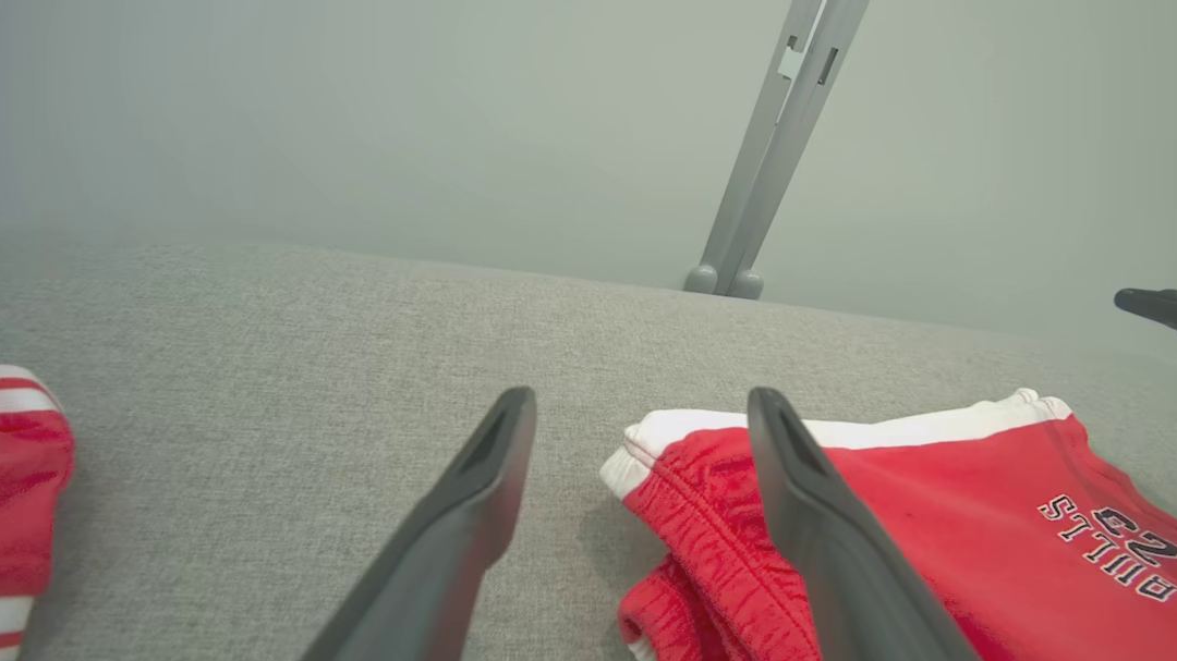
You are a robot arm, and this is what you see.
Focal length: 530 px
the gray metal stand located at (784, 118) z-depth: 57.1 cm
